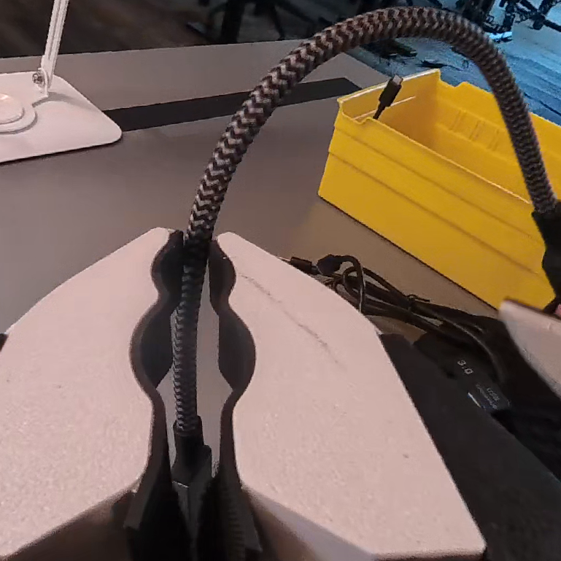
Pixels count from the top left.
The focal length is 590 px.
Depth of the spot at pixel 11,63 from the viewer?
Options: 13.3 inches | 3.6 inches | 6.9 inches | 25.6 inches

25.6 inches

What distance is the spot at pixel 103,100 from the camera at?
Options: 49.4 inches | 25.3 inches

25.3 inches

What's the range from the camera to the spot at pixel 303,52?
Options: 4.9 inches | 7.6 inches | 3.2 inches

4.9 inches

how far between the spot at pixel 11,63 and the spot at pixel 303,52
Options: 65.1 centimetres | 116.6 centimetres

65.1 centimetres

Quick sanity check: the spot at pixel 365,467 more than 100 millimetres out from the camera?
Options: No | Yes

No

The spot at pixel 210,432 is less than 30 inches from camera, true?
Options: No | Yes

Yes

